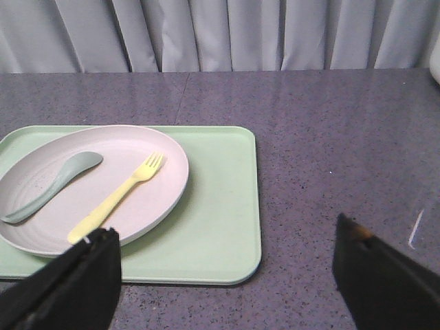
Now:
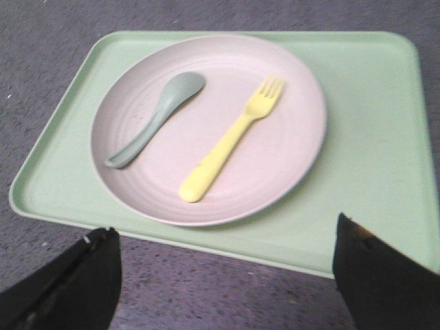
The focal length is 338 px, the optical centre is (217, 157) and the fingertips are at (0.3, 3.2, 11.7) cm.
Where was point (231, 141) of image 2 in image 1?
[117, 197]
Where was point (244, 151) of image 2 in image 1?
[127, 204]
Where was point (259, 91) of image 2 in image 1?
[145, 163]
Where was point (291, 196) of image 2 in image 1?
[161, 234]
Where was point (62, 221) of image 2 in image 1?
out of view
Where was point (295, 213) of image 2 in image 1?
[164, 244]
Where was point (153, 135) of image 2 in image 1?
[51, 198]
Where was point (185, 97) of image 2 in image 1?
[83, 169]
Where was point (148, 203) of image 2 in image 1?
[37, 248]
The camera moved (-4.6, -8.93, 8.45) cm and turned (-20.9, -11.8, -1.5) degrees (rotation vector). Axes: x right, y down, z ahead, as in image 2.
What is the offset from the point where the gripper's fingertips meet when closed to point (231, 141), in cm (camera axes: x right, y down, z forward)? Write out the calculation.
Same point in image 1: (117, 197)
Lens distortion: small
Without the rotation = (117, 197) rotated by (20.9, 11.8, 1.5) degrees = (189, 70)
Disparity in y = 70 - 141 = -71 px
Pixels from centre = 70 - 157 = -87 px
Depth = (focal length * move down - pixels from centre * move ahead) / disparity = (338 * (-8.93) - (-87) * 8.45) / (-71) = (-3018.34 - (-735.15)) / (-71) = -2283.19 / (-71) = 32.2 cm
Right of the camera = (x - centre x) * depth / focal length = (231 - 217) * 32.2 / 338 = 1.3 cm
Down from the camera = (y - centre y) * depth / focal length = (141 - 157) * 32.2 / 338 = -1.5 cm
From the fingertips = (right, down, depth) - fingertips = (1.3, -1.5, 32.2) - (0.3, 3.2, 11.7) = (1.0, -4.7, 20.5) cm
Is that point where the fingertips would close? no
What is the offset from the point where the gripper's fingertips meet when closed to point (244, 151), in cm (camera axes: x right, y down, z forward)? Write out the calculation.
Same point in image 1: (127, 204)
Lens distortion: small
Without the rotation = (127, 204) rotated by (20.9, 11.8, 1.5) degrees = (199, 78)
Disparity in y = 78 - 151 = -73 px
Pixels from centre = 78 - 157 = -79 px
Depth = (focal length * move down - pixels from centre * move ahead) / disparity = (338 * (-8.93) - (-79) * 8.45) / (-73) = (-3018.34 - (-667.55)) / (-73) = -2350.79 / (-73) = 32.2 cm
Right of the camera = (x - centre x) * depth / focal length = (244 - 217) * 32.2 / 338 = 2.6 cm
Down from the camera = (y - centre y) * depth / focal length = (151 - 157) * 32.2 / 338 = -0.6 cm
From the fingertips = (right, down, depth) - fingertips = (2.6, -0.6, 32.2) - (0.3, 3.2, 11.7) = (2.3, -3.8, 20.5) cm
Is that point where the fingertips would close? no
